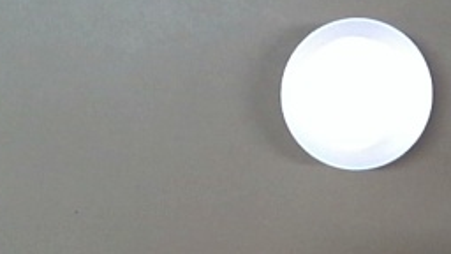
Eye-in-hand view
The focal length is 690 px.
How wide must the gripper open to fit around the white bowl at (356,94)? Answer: 4.9 inches.
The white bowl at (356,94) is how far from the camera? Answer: 22.6 inches.
